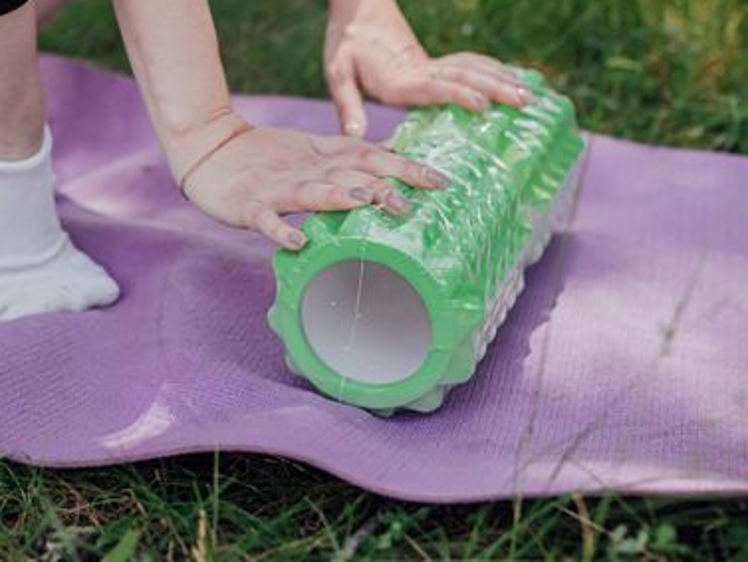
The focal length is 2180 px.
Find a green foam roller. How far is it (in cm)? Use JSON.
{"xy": [431, 257], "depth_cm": 145.5}
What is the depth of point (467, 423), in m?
1.494
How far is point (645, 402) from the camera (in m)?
1.517
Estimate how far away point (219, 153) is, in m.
1.556
